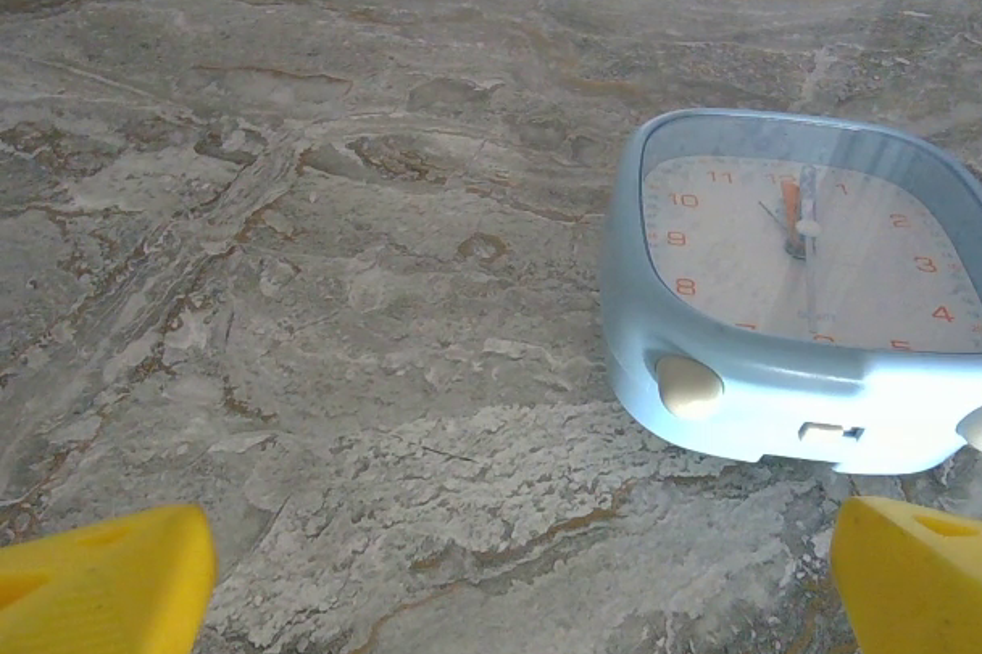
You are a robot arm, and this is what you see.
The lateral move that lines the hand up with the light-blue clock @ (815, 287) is 6 centimeters to the right.
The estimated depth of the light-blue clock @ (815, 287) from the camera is 14 centimeters.
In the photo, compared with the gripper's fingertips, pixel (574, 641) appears lower.
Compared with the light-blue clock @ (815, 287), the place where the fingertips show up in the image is lower.
